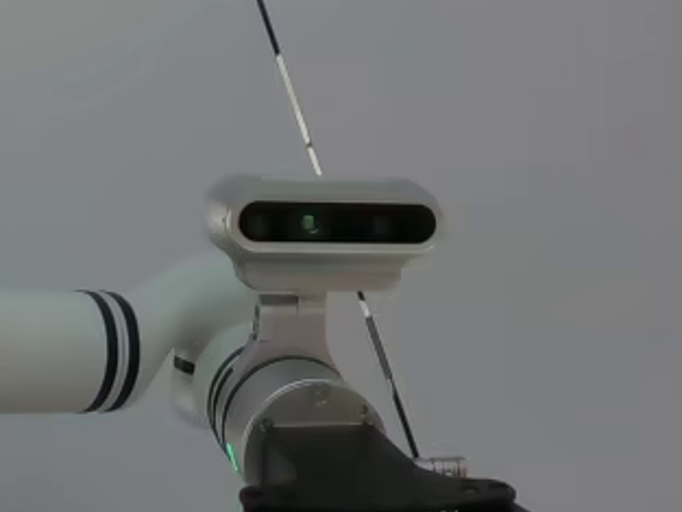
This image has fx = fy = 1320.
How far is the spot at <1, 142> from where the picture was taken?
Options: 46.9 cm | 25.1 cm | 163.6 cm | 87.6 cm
87.6 cm
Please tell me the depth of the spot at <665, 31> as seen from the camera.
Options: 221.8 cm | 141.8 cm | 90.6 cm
90.6 cm
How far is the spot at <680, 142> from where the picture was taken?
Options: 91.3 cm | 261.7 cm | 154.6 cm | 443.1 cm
91.3 cm
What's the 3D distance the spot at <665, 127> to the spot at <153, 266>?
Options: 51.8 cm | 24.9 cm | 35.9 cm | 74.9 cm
35.9 cm
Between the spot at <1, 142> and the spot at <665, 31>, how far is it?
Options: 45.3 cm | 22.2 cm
45.3 cm
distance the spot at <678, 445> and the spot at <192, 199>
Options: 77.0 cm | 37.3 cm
37.3 cm
